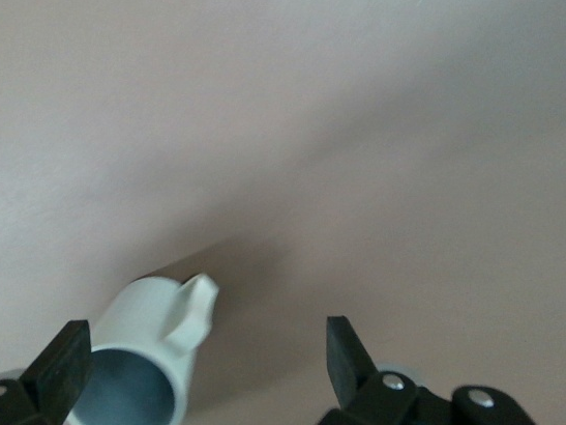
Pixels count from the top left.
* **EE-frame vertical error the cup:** down: 5.2 cm
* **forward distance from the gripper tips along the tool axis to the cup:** 8.7 cm
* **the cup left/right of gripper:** left
